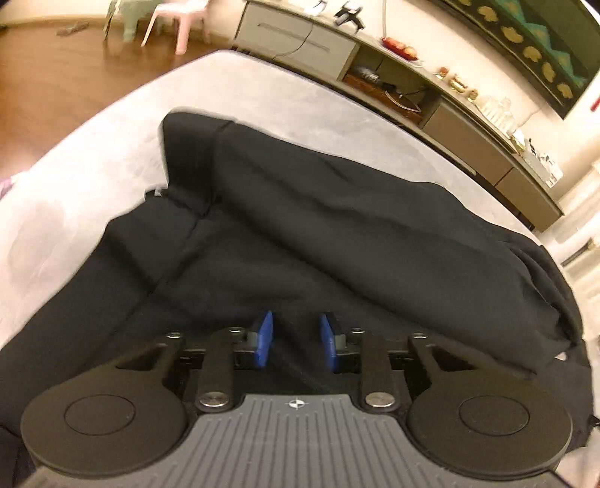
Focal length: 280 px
Query: Which is farther away in this picture, the surface at (291, 82) or the surface at (285, 47)?
[a] the surface at (285, 47)
[b] the surface at (291, 82)
Result: [a]
Query: Would you say the surface at (363, 95) lies more than 2 meters from where the camera is?
[a] Yes
[b] No
Result: [b]
Query: What's the distance to the surface at (236, 296) from the camera position?
[a] 0.16 meters
[b] 0.08 meters
Result: [a]
Query: If I'm looking through this camera, how far away is the surface at (517, 132)?
[a] 1.32 meters
[b] 2.41 meters
[c] 4.40 meters
Result: [a]
Query: Depth check: is the surface at (157, 254) in front of the surface at (204, 47) from the camera's point of view?
[a] Yes
[b] No
Result: [a]
